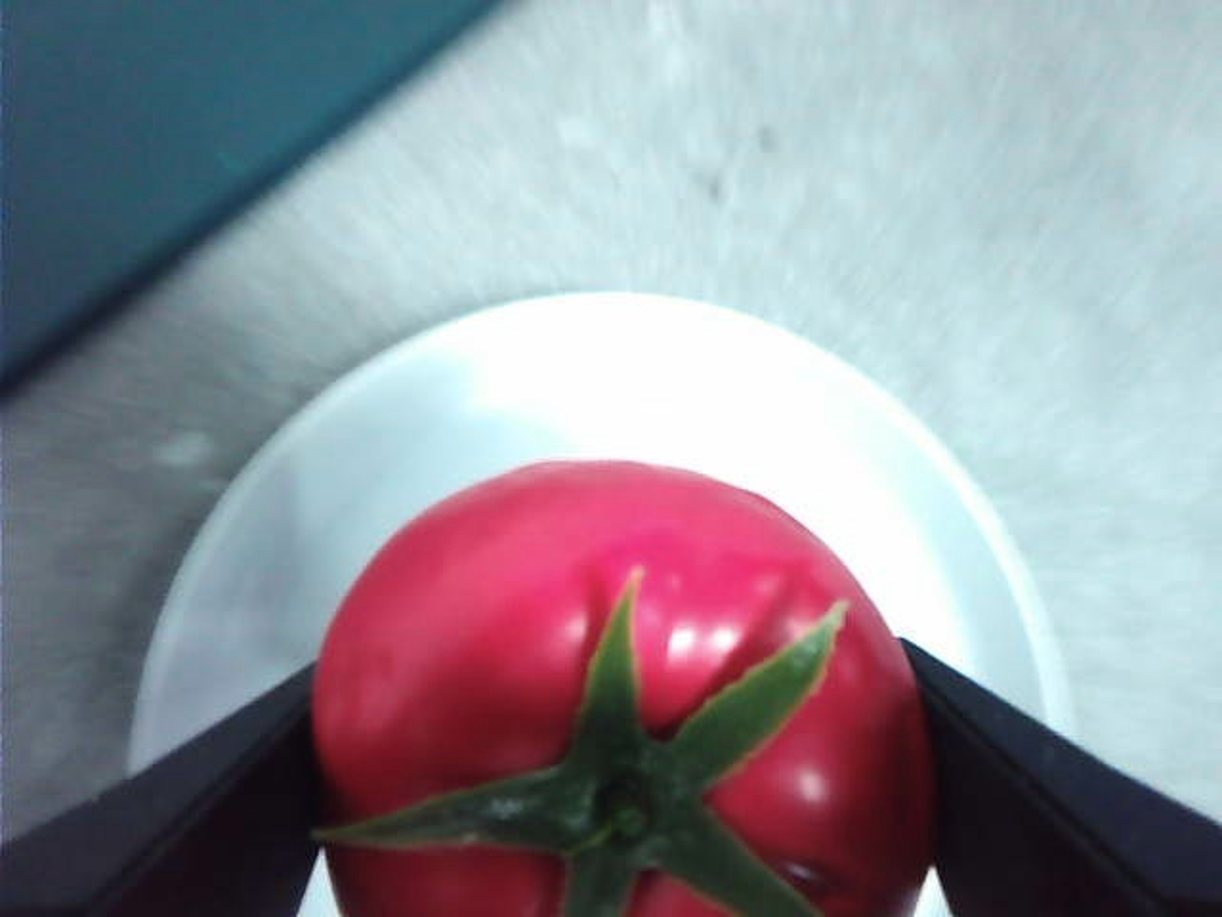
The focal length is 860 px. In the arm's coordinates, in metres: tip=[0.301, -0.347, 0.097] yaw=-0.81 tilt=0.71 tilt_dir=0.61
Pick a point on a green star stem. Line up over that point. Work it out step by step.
Green star stem: at (623, 791)
Where the gripper would land: (632, 667)
Gap right in the picture ≈ -0.004 m
Gap up in the picture ≈ -0.016 m
Picture right, in the arm's axes = (cos(yaw), sin(yaw)) = (cos(-0.81), sin(-0.81)) = (0.689, -0.724)
Picture up, in the arm's axes = (-sin(yaw), cos(yaw)) = (0.724, 0.689)
Move = gap right × picture right + gap up × picture up = -0.004 × (0.689, -0.724) + (-0.016) × (0.724, 0.689) = (-0.014, -0.008) m
Goal = tip + move = (0.301, -0.347) + (-0.014, -0.008) = (0.287, -0.355) m
Length of the move = √((-0.014)² + (-0.008)²) = 0.016 m
Lined up already (within 0.02 m)? 0.016 < 0.02, so yes
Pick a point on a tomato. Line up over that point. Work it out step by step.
Tomato: at (623, 669)
Where the gripper would land: (632, 667)
Gap right in the picture ≈ -0.004 m
Gap up in the picture ≈ -0.003 m
Picture right, in the arm's axes = (cos(yaw), sin(yaw)) = (cos(-0.81), sin(-0.81)) = (0.689, -0.724)
Picture up, in the arm's axes = (-sin(yaw), cos(yaw)) = (0.724, 0.689)
Move = gap right × picture right + gap up × picture up = -0.004 × (0.689, -0.724) + (-0.003) × (0.724, 0.689) = (-0.005, 0.001) m
Goal = tip + move = (0.301, -0.347) + (-0.005, 0.001) = (0.296, -0.346) m
Length of the move = √((-0.005)² + 0.001²) = 0.005 m
Lined up already (within 0.02 m)? 0.005 < 0.02, so yes
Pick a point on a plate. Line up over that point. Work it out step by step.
Plate: at (380, 457)
Where the gripper would land: (632, 667)
Gap right in the picture ≈ -0.049 m
Gap up in the picture ≈ 0.053 m
Picture right, in the arm's axes = (cos(yaw), sin(yaw)) = (cos(-0.81), sin(-0.81)) = (0.689, -0.724)
Picture up, in the arm's axes = (-sin(yaw), cos(yaw)) = (0.724, 0.689)
Move = gap right × picture right + gap up × picture up = -0.049 × (0.689, -0.724) + 0.053 × (0.724, 0.689) = (0.005, 0.072) m
Goal = tip + move = (0.301, -0.347) + (0.005, 0.072) = (0.306, -0.275) m
Length of the move = √(0.005² + 0.072²) = 0.072 m
Lined up already (within 0.02 m)? 0.072 ≥ 0.02, so no
